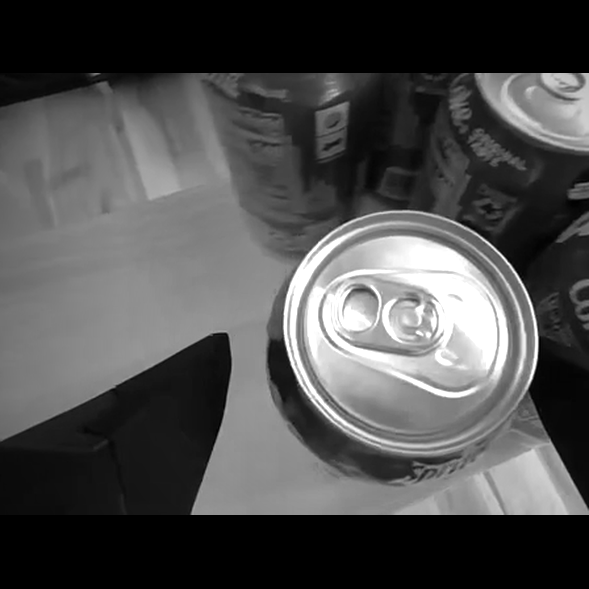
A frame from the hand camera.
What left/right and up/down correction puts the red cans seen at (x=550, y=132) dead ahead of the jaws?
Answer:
4.5 cm to the right, then 5.2 cm up
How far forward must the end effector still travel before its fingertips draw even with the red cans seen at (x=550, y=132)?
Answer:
2.6 cm
